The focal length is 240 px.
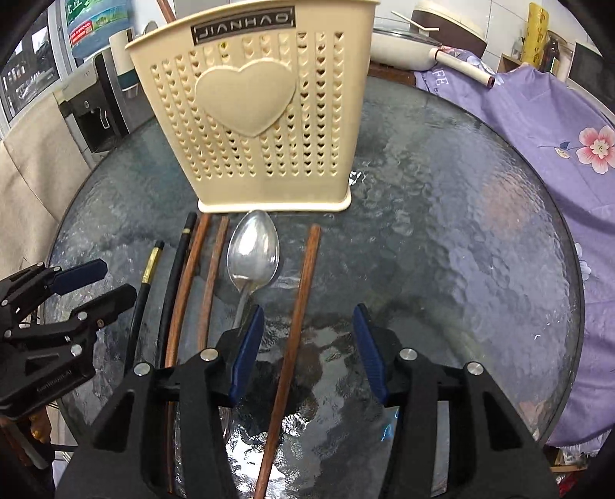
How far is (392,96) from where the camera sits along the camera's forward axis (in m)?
0.36

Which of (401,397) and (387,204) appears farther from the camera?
(387,204)

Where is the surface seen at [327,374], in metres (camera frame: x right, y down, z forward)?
(0.012, 0.073, 0.121)

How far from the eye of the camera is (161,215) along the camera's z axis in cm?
19.9

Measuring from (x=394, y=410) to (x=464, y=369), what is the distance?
0.224 ft

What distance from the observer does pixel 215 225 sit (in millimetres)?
185

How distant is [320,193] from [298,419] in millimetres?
156

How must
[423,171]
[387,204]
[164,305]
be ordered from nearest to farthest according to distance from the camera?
[164,305], [387,204], [423,171]

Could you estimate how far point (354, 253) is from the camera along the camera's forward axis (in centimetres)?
16.7

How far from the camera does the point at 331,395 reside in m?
0.11

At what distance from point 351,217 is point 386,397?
145 millimetres

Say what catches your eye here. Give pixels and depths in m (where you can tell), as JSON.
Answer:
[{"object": "purple flowered cloth", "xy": [545, 127]}, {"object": "metal spoon", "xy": [253, 253], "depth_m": 0.146}, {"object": "round glass counter", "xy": [441, 214]}]

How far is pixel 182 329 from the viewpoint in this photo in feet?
0.44

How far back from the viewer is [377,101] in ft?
1.12

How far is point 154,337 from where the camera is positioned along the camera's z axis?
13.2 centimetres

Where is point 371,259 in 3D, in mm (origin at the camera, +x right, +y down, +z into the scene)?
(46, 8, 164)

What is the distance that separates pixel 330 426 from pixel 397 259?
0.398 feet

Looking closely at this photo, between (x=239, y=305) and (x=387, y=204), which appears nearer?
(x=239, y=305)
